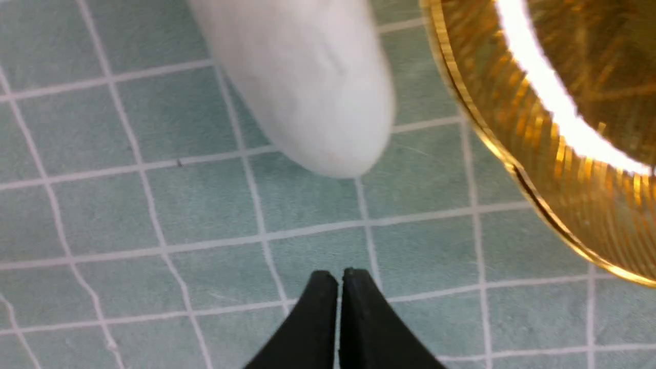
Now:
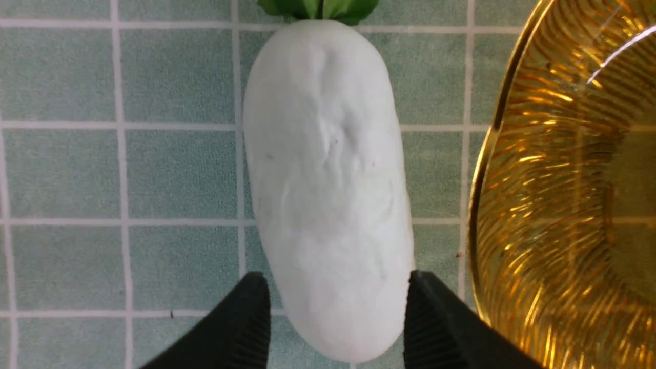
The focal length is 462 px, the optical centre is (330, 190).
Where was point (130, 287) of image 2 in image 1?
[135, 142]
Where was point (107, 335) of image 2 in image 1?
[128, 189]
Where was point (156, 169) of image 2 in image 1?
[124, 18]
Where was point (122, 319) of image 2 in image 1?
[136, 172]
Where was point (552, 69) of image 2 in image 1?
out of view
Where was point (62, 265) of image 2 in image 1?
[71, 130]
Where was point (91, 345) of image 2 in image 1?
[117, 200]
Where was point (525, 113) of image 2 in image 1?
out of view
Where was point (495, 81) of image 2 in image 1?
out of view
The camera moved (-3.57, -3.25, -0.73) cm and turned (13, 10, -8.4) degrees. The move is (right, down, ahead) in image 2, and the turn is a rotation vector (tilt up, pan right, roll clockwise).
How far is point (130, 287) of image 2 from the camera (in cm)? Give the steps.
Same point in image 1: (135, 142)
Lens distortion: small
With the camera's turn undone = (135, 142) rotated by (-13, -10, 8.4) degrees = (35, 211)
Shift in x = 35 - 130 = -95 px
Pixels from centre = 35 - 330 = -295 px
Depth = (focal length · move right - pixels from centre · move ahead) / shift = (462 · (-3.57) - (-295) · (-0.73)) / (-95) = (-1649.34 - 215.35) / (-95) = -1864.69 / (-95) = 19.6 cm
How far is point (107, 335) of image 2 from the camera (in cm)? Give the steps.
Same point in image 1: (128, 189)
Lens distortion: small
With the camera's turn undone = (128, 189) rotated by (-13, -10, 8.4) degrees = (12, 261)
Shift in x = 12 - 107 = -95 px
Pixels from centre = 12 - 330 = -318 px
Depth = (focal length · move right - pixels from centre · move ahead) / shift = (462 · (-3.57) - (-318) · (-0.73)) / (-95) = (-1649.34 - 232.14) / (-95) = -1881.48 / (-95) = 19.8 cm
